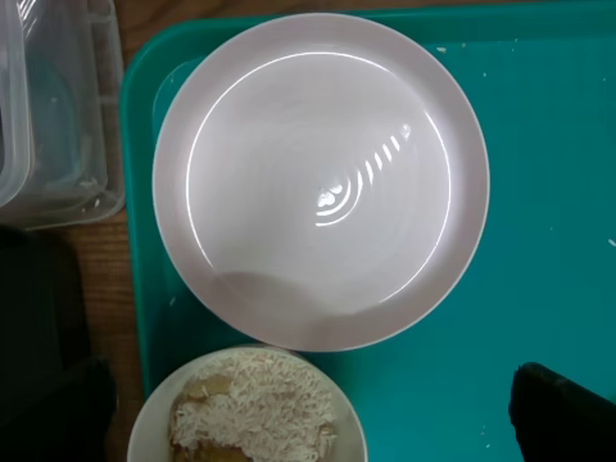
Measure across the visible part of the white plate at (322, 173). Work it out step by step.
Actual span ~ 18.6 cm
Opposite edges: (153, 182), (488, 182)
Apparent span = 488 - 153 = 335 px
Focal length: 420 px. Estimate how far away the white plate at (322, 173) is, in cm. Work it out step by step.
Distance from the camera = focal length * actual span / apparent span = 420 * 18.6 / 335 = 23.3 cm
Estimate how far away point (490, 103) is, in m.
0.255
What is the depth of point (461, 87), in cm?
25.4
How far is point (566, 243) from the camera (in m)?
0.259
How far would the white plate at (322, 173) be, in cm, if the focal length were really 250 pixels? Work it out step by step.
Distance from the camera = focal length * actual span / apparent span = 250 * 18.6 / 335 = 13.9 cm
